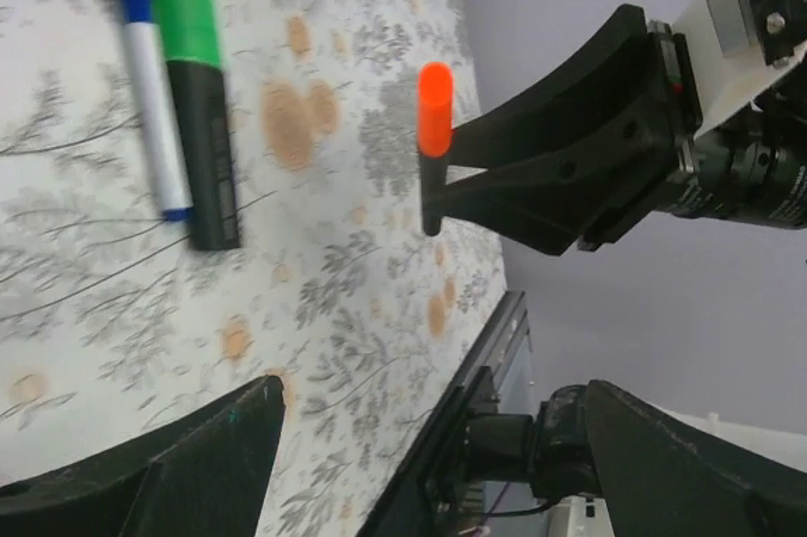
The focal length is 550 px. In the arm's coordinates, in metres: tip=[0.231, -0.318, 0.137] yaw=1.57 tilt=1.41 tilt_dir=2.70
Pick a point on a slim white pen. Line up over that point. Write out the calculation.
Slim white pen: at (142, 32)
Going straight down, the gripper lands at: (114, 401)
Error right in the image ≈ -0.020 m (measured in the arm's xy plane; from this camera angle, the point appears right of the landing spot)
Error up in the image ≈ 0.130 m
Image right, in the arm's axes = (cos(yaw), sin(yaw)) = (cos(1.57), sin(1.57)) = (0.001, 1.000)
Image up, in the arm's axes = (-sin(yaw), cos(yaw)) = (-1.000, 0.001)
Move = error right × image right + error up × image up = -0.020 × (0.001, 1.000) + 0.130 × (-1.000, 0.001) = (-0.130, -0.020) m
Target = tip + move = (0.231, -0.318) + (-0.130, -0.020) = (0.101, -0.338) m
Distance to move = √((-0.130)² + (-0.020)²) = 0.132 m
Lined up already (within 0.02 m)? 0.132 ≥ 0.02, so no
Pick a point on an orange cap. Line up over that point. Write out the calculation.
Orange cap: at (435, 82)
Going straight down, the gripper lands at: (114, 401)
Error right in the image ≈ 0.061 m
Error up in the image ≈ 0.145 m
Image right, in the arm's axes = (cos(yaw), sin(yaw)) = (cos(1.57), sin(1.57)) = (0.001, 1.000)
Image up, in the arm's axes = (-sin(yaw), cos(yaw)) = (-1.000, 0.001)
Move = error right × image right + error up × image up = 0.061 × (0.001, 1.000) + 0.145 × (-1.000, 0.001) = (-0.145, 0.061) m
Target = tip + move = (0.231, -0.318) + (-0.145, 0.061) = (0.086, -0.257) m
Distance to move = √((-0.145)² + 0.061²) = 0.157 m
Lined up already (within 0.02 m)? 0.157 ≥ 0.02, so no
